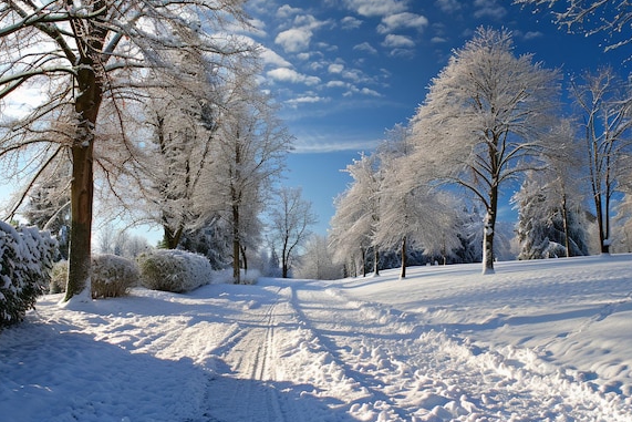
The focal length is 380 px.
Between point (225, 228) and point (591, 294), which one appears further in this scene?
point (225, 228)

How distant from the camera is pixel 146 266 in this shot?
1440 cm

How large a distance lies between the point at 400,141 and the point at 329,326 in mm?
19376

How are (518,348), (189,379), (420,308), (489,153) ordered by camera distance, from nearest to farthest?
(189,379)
(518,348)
(420,308)
(489,153)

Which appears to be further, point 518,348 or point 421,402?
point 518,348

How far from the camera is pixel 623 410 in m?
3.70

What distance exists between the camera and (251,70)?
34.9 feet

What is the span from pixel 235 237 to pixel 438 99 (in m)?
12.2

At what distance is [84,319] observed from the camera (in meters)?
7.46

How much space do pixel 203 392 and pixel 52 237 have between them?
479cm

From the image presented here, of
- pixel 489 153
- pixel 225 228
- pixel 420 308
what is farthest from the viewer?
pixel 225 228

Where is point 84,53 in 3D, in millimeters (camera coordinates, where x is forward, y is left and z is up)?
(7280, 4371, 2969)

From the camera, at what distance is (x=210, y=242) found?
102ft

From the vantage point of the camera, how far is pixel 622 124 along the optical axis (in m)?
19.5

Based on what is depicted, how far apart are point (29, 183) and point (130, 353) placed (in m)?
7.83

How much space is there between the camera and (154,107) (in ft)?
33.4

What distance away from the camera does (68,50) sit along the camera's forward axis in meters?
8.72

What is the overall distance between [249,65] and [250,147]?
11498 mm

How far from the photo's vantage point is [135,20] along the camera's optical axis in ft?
21.4

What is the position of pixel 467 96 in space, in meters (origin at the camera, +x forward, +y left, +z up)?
(15.34, -6.06, 4.55)

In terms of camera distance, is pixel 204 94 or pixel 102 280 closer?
pixel 204 94

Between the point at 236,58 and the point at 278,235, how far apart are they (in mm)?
34234

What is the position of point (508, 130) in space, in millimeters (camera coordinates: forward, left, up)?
(14867, -7466, 3126)
